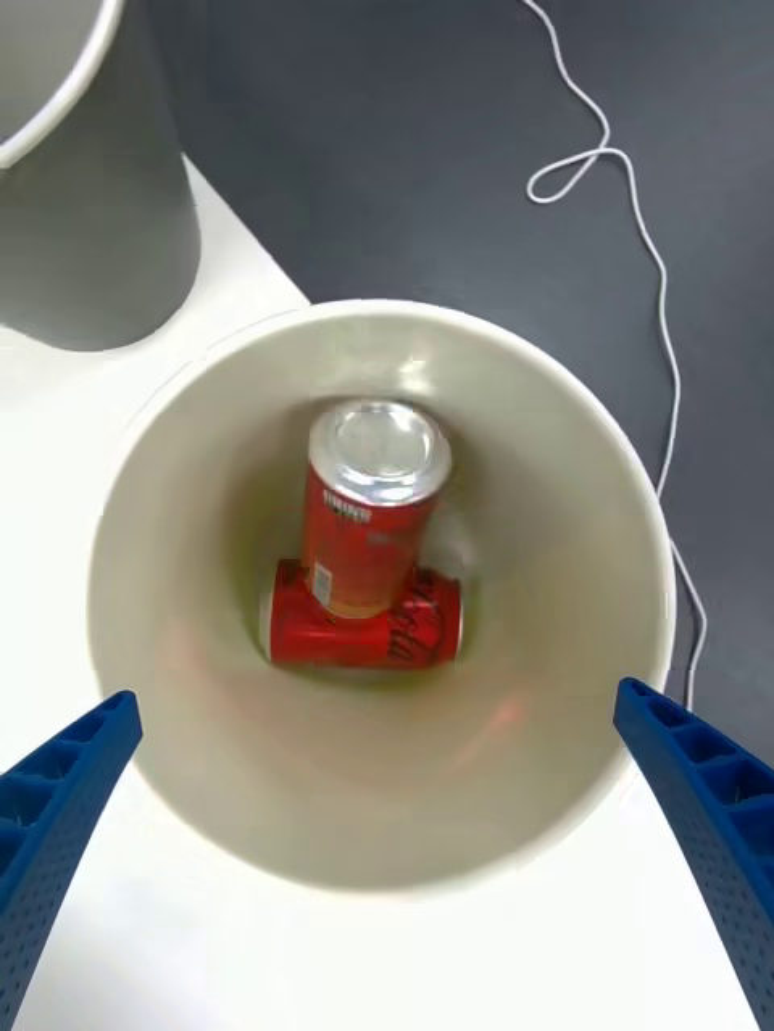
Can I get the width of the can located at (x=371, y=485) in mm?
61 mm

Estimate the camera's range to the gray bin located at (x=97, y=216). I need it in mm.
295 mm

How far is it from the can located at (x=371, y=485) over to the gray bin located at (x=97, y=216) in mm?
182 mm

